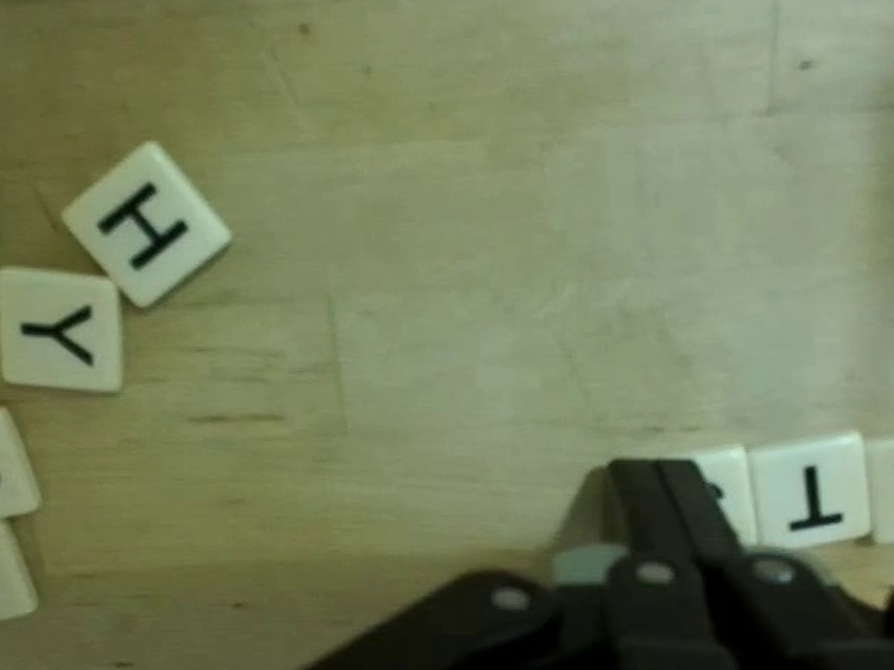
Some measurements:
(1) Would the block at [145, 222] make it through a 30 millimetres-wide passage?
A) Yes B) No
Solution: A
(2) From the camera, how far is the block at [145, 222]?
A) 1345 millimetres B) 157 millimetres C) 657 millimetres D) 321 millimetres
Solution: B
